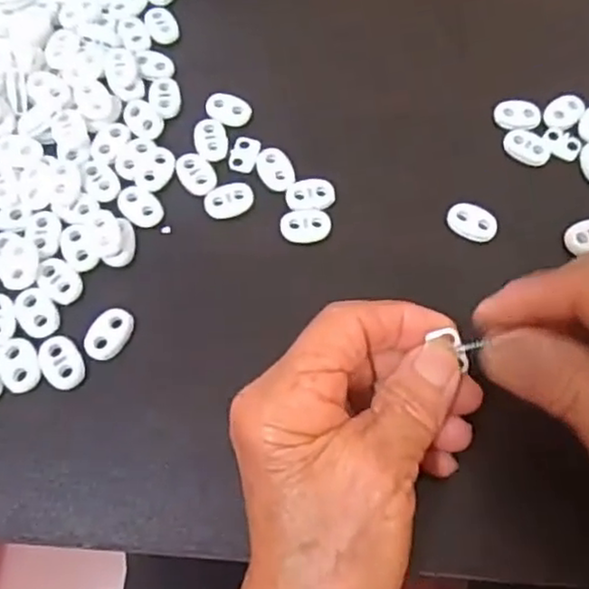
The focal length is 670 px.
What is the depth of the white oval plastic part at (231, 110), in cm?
32.9
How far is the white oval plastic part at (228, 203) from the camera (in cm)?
30.8
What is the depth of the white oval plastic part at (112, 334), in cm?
27.8
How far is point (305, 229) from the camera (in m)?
0.300
